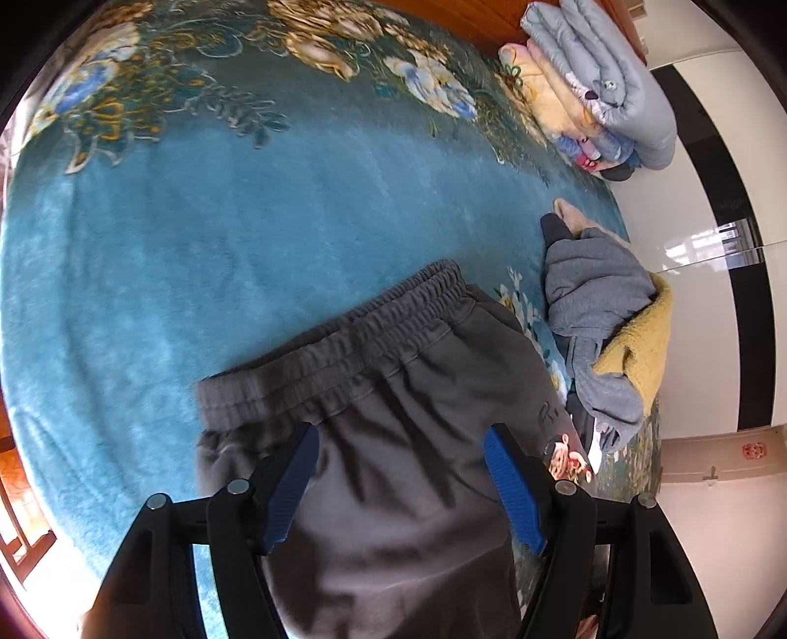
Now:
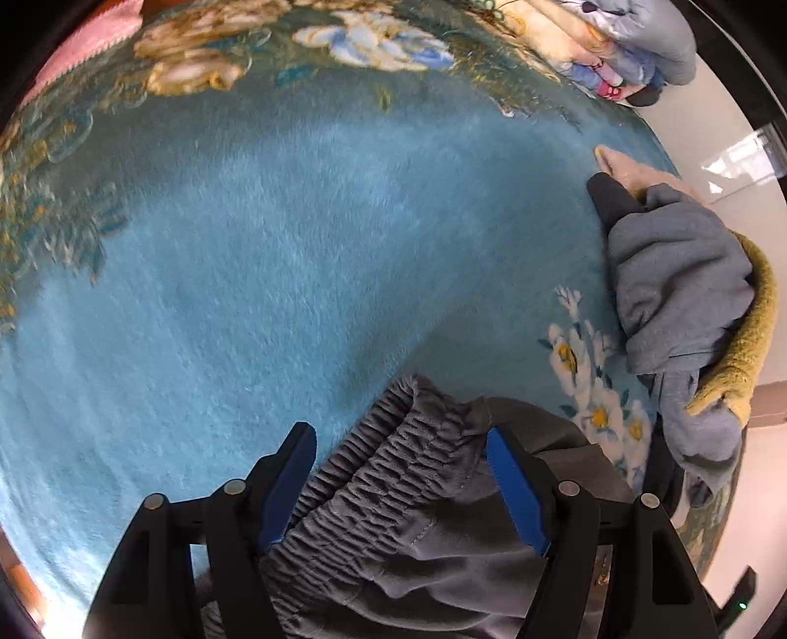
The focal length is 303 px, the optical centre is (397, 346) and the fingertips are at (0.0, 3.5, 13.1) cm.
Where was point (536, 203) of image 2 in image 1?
[505, 218]
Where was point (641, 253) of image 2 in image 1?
[567, 261]
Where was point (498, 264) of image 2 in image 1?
[477, 240]
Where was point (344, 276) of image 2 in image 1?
[406, 212]
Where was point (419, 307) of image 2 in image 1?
[437, 243]
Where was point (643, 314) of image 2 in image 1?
[562, 292]
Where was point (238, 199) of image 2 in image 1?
[357, 150]
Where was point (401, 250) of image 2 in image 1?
[433, 212]
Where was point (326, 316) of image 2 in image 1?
[396, 226]
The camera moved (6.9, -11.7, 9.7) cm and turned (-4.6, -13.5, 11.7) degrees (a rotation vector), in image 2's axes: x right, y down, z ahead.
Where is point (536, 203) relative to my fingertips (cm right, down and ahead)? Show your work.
In image 1: (505, 218)
Lens distortion: too large to triangulate
Estimated depth ≈ 21.8 cm
Right of the camera ≈ 11.9 cm
Down from the camera ≈ -12.2 cm
Offset = (right, down, depth) − fingertips = (11.9, -12.2, 21.8) − (0.0, 3.5, 13.1) = (11.9, -15.7, 8.7) cm
Between the fingers? no
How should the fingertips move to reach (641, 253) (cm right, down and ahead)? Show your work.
In image 1: (567, 261)
Lens distortion: too large to triangulate
Estimated depth ≈ 19.0 cm
Right of the camera ≈ 21.2 cm
Down from the camera ≈ -8.0 cm
Offset = (right, down, depth) − fingertips = (21.2, -8.0, 19.0) − (0.0, 3.5, 13.1) = (21.2, -11.5, 5.9) cm
Between the fingers? no
